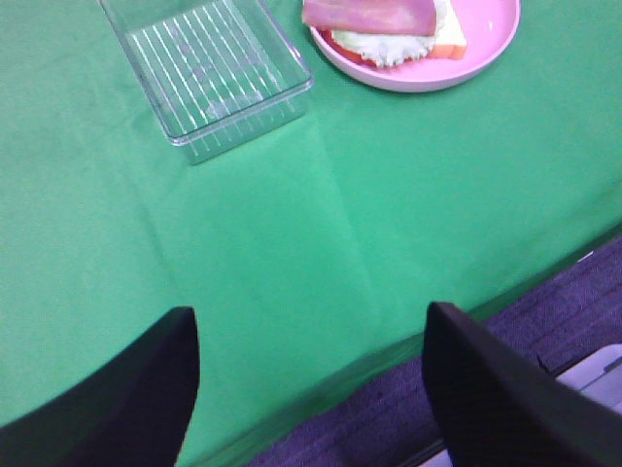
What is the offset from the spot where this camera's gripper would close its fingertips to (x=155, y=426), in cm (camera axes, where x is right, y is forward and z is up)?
(-2.9, -3.1, -0.8)

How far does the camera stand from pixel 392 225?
1.339 ft

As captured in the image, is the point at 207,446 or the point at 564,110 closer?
the point at 207,446

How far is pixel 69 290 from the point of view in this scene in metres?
0.38

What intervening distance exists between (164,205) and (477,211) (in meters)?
0.27

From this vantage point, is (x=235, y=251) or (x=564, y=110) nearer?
(x=235, y=251)

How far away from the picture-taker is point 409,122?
0.45m

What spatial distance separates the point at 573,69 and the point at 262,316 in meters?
0.38

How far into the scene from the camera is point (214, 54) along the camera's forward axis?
48.3 centimetres

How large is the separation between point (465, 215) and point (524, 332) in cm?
88.1

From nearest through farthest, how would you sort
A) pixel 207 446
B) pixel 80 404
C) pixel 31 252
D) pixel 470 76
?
pixel 80 404 → pixel 207 446 → pixel 31 252 → pixel 470 76

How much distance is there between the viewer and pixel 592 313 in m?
1.17

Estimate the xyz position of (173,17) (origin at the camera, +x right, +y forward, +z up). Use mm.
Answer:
(-141, 503, 202)

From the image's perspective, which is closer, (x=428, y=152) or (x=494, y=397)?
(x=494, y=397)

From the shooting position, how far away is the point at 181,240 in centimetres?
40.1

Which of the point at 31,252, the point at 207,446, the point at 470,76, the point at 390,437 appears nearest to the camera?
the point at 207,446

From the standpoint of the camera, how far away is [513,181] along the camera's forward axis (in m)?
0.43

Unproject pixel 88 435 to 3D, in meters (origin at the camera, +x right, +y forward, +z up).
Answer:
(-0.030, 0.066, -0.030)

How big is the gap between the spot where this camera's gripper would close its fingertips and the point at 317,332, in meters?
0.26

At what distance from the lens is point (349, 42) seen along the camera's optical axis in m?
0.46

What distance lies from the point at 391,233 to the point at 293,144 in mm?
122

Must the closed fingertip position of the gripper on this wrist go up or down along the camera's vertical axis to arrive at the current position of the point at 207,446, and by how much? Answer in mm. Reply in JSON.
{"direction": "down", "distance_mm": 132}

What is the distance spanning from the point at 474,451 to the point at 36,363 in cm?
36.2

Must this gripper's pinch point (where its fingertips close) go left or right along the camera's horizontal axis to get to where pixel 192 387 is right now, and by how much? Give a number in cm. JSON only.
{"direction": "left", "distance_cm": 2.7}

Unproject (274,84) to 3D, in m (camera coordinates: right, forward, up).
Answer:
(-0.034, 0.467, 0.125)

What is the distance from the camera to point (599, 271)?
1.21 meters

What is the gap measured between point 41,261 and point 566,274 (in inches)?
46.80
